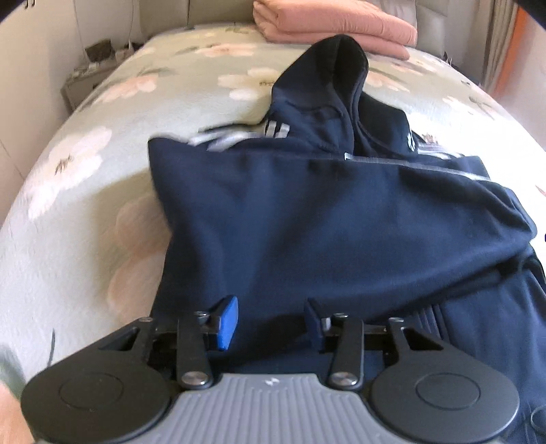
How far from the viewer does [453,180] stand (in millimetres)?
233

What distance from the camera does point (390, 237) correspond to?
201mm

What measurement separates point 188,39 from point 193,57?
0.378 meters

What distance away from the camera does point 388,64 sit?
2.207 ft

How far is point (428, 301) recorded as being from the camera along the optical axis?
18.1 cm

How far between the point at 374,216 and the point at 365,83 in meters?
0.482

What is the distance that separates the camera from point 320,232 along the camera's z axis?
19.4 centimetres

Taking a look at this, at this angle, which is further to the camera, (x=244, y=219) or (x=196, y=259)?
(x=244, y=219)

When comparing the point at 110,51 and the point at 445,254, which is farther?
the point at 110,51

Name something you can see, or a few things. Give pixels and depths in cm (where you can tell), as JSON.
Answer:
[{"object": "folded pink blanket", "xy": [334, 24]}, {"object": "nightstand", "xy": [89, 79], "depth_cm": 92.8}, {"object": "navy hoodie", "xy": [334, 222], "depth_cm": 19.9}]

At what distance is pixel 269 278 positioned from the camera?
0.575 ft

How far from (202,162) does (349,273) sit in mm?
156

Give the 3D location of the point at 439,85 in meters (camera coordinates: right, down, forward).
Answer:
(0.607, -0.562, 0.639)

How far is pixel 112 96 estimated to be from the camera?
0.437 m

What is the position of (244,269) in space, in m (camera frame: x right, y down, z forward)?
(-0.019, 0.020, 0.174)

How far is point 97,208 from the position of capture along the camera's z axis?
24.7 cm

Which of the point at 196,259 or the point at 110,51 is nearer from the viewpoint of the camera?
the point at 196,259

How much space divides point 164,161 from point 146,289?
113 millimetres
